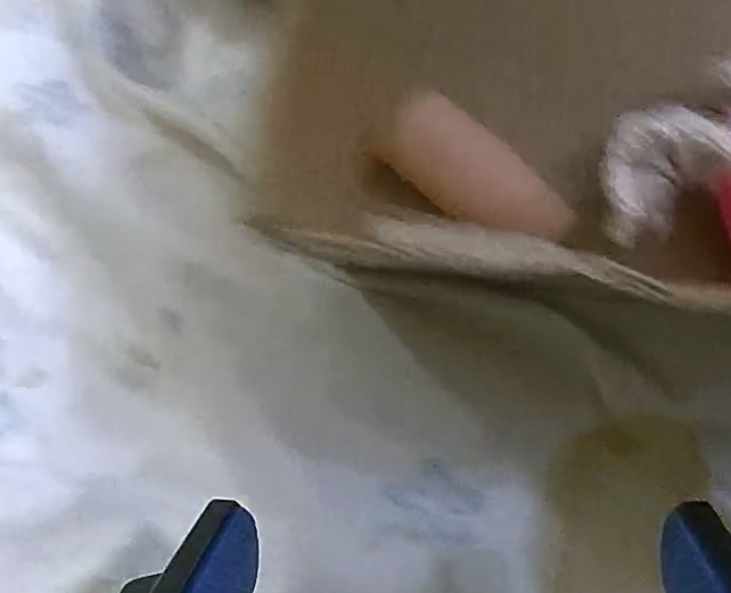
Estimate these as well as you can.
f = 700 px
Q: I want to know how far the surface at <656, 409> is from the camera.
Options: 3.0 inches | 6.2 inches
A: 6.2 inches
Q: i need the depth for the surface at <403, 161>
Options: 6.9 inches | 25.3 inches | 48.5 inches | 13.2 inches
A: 6.9 inches
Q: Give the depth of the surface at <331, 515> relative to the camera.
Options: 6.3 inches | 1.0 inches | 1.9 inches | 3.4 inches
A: 6.3 inches
